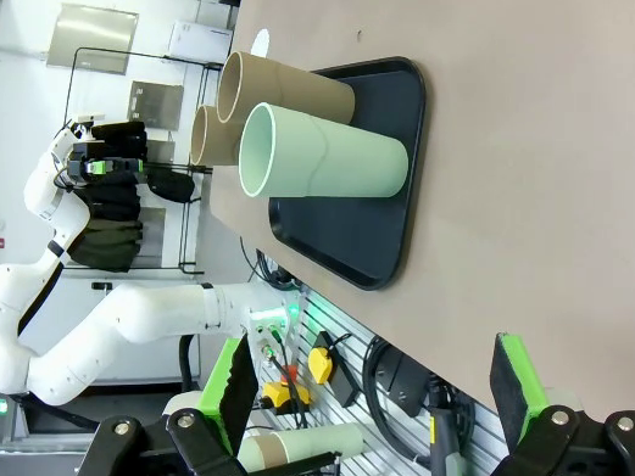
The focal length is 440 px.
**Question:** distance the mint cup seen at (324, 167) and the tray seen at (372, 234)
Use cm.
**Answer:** That's roughly 13.8cm.

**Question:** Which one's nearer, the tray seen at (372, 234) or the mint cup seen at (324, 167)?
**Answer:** That would be the mint cup.

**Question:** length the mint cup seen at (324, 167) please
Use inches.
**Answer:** It's 6.8in long.

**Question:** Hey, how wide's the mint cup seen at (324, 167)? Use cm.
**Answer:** Probably around 7.3cm.

